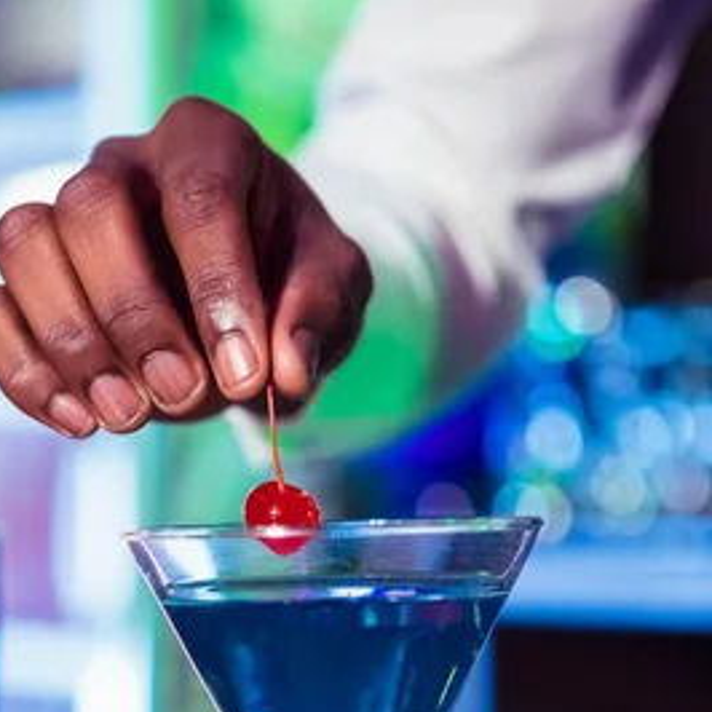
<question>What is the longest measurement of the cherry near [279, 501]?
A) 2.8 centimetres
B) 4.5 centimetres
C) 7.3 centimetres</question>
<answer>B</answer>
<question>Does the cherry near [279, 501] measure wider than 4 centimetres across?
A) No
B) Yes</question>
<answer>A</answer>
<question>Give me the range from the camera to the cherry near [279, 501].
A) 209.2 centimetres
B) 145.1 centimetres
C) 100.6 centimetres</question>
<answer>C</answer>
